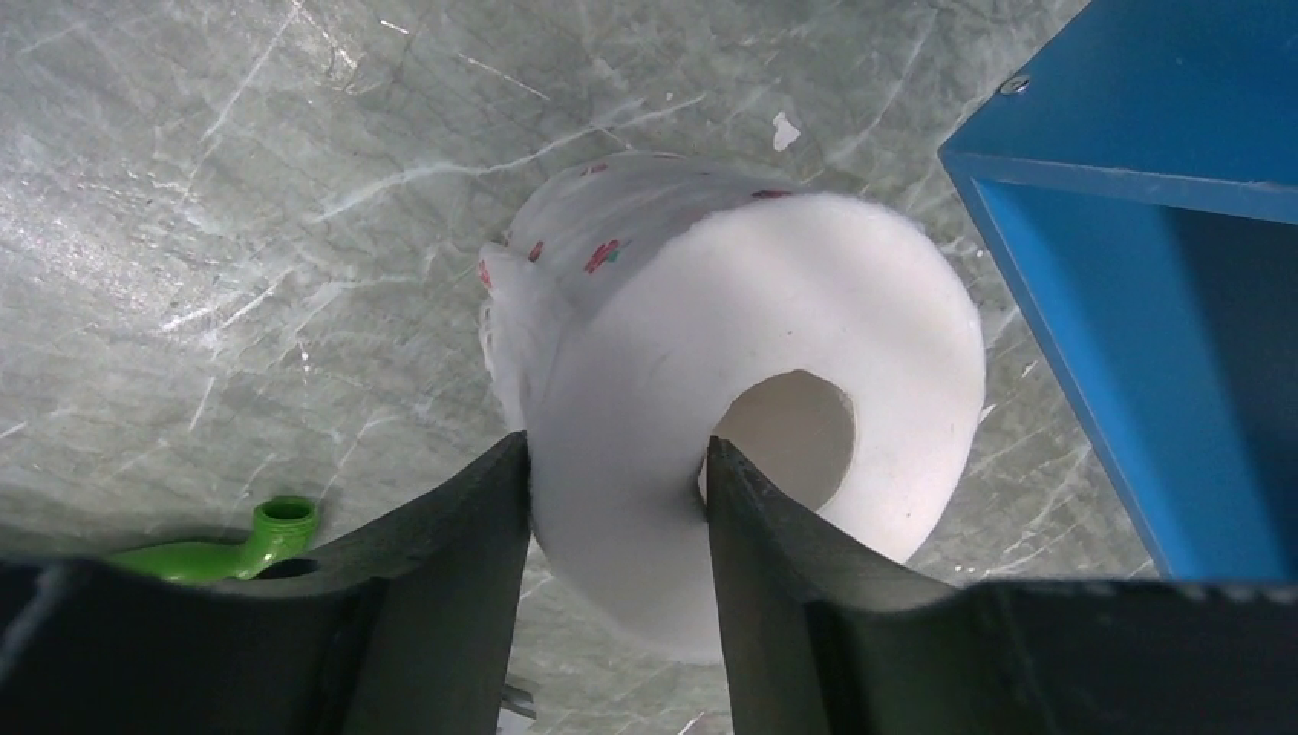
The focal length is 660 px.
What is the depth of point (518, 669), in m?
0.290
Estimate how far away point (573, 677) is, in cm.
30.2
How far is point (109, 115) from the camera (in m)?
0.177
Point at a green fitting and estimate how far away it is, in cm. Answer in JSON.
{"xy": [192, 562], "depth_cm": 20.8}
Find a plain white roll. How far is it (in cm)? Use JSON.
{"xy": [741, 307], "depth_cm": 12.4}
